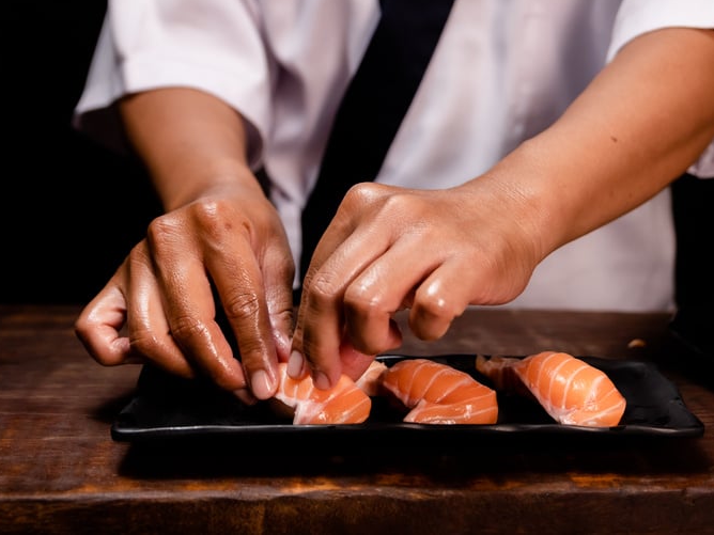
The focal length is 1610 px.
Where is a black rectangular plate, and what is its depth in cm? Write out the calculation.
Position in the image: (516, 411)
Edges: (121, 411), (696, 415)
Apparent span = sqrt((696 - 121)**2 + (415 - 411)**2) = 575 px
Real span ~ 28.0 cm
Distance from the camera = focal length * real span / apparent span = 1610 * 28.0 / 575 = 78.4 cm
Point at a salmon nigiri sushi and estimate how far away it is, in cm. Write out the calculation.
Position in the image: (558, 387)
Edges: (476, 357), (625, 409)
Apparent span = sqrt((625 - 476)**2 + (409 - 357)**2) = 158 px
Real span ~ 7.6 cm
Distance from the camera = focal length * real span / apparent span = 1610 * 7.6 / 158 = 77.4 cm
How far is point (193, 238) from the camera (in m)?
0.809
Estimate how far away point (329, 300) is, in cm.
75.6
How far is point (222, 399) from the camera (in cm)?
79.7
